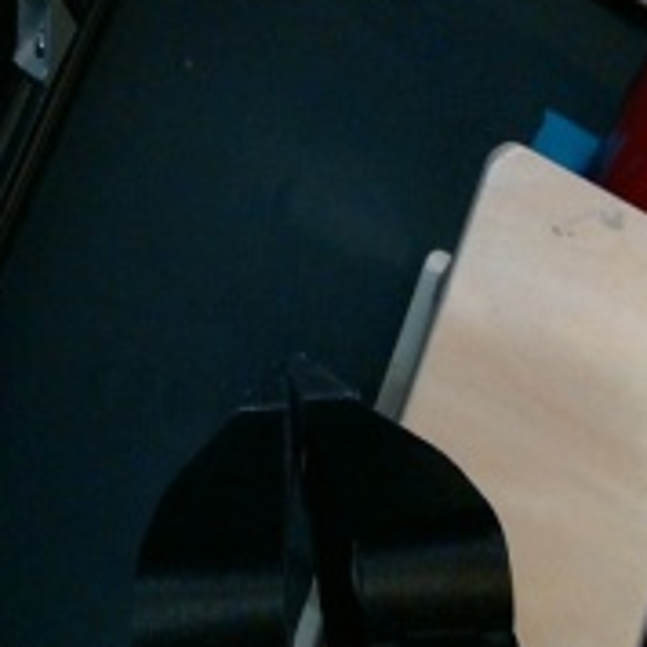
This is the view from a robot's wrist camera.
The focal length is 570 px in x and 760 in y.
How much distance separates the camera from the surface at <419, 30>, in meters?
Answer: The surface at <419, 30> sits about 0.344 m away.
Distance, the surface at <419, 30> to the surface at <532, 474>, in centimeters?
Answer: Around 23.9 cm.
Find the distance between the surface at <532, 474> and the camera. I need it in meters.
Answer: Somewhere near 0.171 m.
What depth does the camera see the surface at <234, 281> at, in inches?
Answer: About 12.7 in.
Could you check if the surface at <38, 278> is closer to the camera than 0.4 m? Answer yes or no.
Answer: Yes.
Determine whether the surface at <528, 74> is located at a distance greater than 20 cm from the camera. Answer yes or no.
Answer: Yes.
